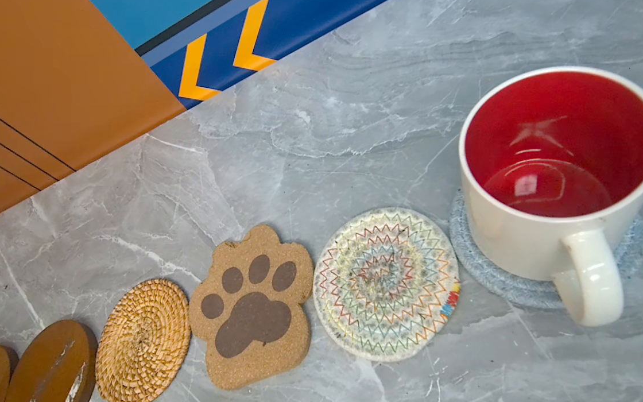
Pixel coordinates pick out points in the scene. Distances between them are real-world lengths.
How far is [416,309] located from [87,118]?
1.542 feet

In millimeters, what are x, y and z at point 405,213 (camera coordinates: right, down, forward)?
(62, 10, 296)

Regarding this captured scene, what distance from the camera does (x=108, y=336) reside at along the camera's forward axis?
1.148 feet

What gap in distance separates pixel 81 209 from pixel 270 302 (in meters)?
0.320

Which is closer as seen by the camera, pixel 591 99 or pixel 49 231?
pixel 591 99

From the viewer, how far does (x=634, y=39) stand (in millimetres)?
302

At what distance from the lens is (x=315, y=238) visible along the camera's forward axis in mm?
323

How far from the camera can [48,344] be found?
0.365m

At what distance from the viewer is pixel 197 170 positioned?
420 millimetres

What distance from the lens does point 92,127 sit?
505 millimetres

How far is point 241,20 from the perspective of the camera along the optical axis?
1.458 ft

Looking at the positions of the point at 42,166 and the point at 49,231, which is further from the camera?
the point at 42,166

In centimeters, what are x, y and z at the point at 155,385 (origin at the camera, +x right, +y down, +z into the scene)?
(-13.8, 14.3, 30.6)

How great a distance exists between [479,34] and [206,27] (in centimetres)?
28.8

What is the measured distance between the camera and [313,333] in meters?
0.284

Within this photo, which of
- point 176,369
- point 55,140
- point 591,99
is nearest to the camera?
point 591,99

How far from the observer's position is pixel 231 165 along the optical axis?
40.3 centimetres

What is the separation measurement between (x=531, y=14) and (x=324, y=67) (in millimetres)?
191

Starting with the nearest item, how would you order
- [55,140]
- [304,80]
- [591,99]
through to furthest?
1. [591,99]
2. [304,80]
3. [55,140]

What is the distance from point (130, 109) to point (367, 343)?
1.377ft

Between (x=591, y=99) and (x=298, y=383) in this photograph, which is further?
(x=298, y=383)

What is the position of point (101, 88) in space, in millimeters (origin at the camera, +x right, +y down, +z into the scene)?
(-274, -130, 467)

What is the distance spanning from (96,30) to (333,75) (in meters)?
0.263
